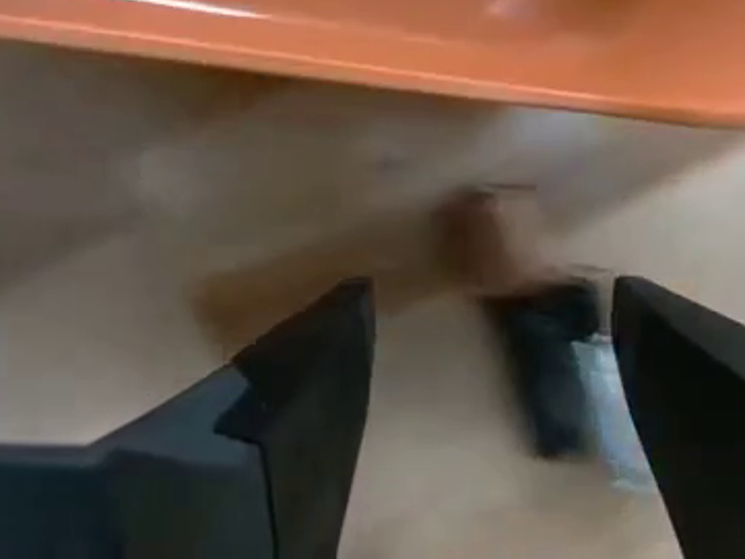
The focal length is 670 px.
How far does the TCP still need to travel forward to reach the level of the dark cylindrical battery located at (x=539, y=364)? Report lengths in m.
0.009 m.
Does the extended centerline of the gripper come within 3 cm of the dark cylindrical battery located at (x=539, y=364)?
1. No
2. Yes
2
